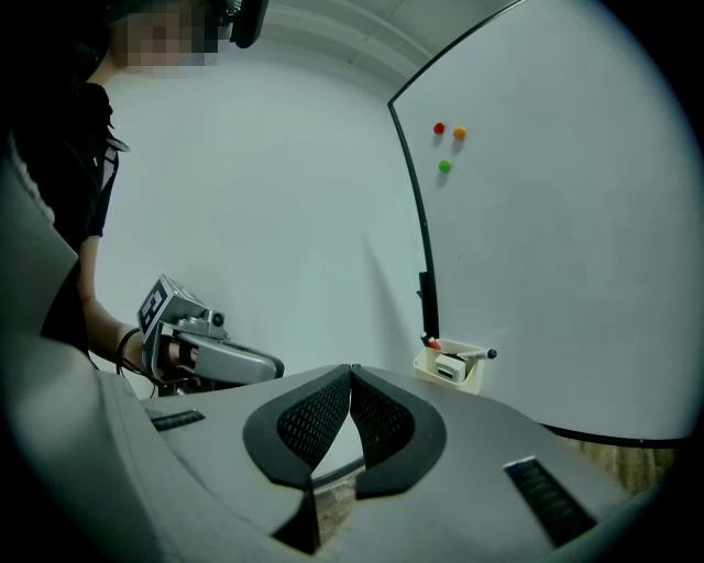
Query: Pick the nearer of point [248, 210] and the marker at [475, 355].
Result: the marker at [475, 355]
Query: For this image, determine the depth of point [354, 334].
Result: around 30.3 inches
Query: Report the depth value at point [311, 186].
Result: around 28.4 inches
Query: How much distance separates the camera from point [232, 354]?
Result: around 4.2 inches
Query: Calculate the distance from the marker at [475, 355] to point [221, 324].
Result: around 15.2 inches
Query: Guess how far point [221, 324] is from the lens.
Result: around 6.9 inches
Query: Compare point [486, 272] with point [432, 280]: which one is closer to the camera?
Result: point [486, 272]
